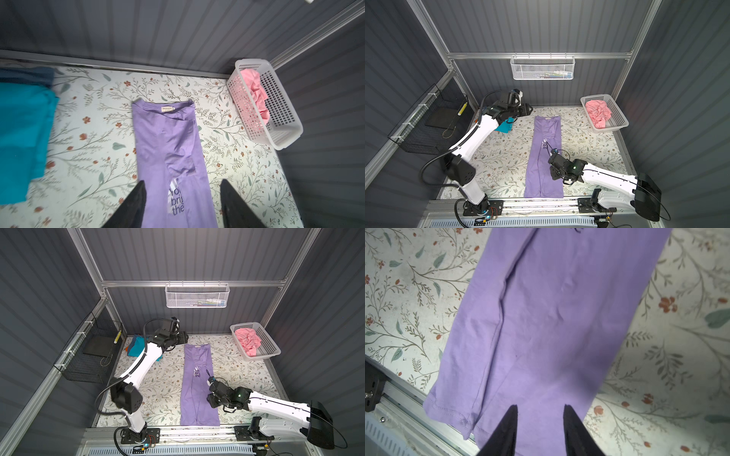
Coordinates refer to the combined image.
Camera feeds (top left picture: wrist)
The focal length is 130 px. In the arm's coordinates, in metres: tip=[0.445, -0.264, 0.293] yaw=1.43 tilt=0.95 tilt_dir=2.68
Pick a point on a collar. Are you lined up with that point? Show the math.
Collar: pixel (168, 106)
Spot straight below the gripper: (136, 178)
Offset right in the picture: about 0.074 m
Offset up in the picture: about 0.203 m
Picture right, in the arm's axes = (cos(yaw), sin(yaw)) = (cos(1.43), sin(1.43)) = (0.140, 0.990)
Picture up, in the arm's axes = (-sin(yaw), cos(yaw)) = (-0.990, 0.140)
Move = offset right * picture right + offset up * picture up = 0.074 * (0.140, 0.990) + 0.203 * (-0.990, 0.140) = (-0.191, 0.102) m
Target = tip + move = (0.445, -0.264) + (-0.191, 0.102) = (0.254, -0.162) m
Length of the move = sqrt((-0.191)^2 + 0.102^2) = 0.217 m
Lined up (within 0.02 m)? 0.217 >= 0.02, so no
